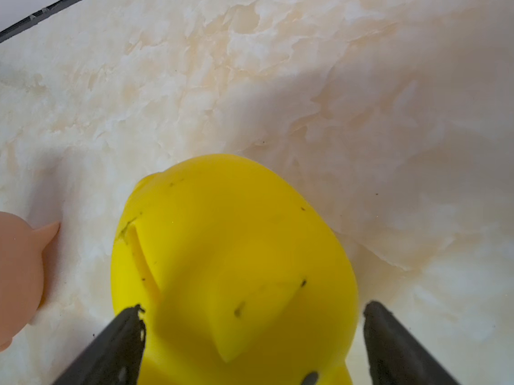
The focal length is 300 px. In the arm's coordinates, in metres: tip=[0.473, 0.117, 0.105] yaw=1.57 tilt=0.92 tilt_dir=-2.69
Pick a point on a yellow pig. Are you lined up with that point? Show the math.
Yellow pig: pixel (228, 227)
Going straight down, the gripper lands at: (253, 324)
Offset right in the image ≈ -0.002 m
Offset up in the image ≈ 0.027 m
Image right, in the arm's axes = (cos(yaw), sin(yaw)) = (cos(1.57), sin(1.57)) = (0.001, 1.000)
Image up, in the arm's axes = (-sin(yaw), cos(yaw)) = (-1.000, 0.001)
Move = offset right * image right + offset up * image up = -0.002 * (0.001, 1.000) + 0.027 * (-1.000, 0.001) = (-0.027, -0.002) m
Goal = tip + move = (0.473, 0.117) + (-0.027, -0.002) = (0.446, 0.115) m
Distance to move = sqrt((-0.027)^2 + (-0.002)^2) = 0.027 m
Lined up (within 0.02 m)? 0.027 >= 0.02, so no
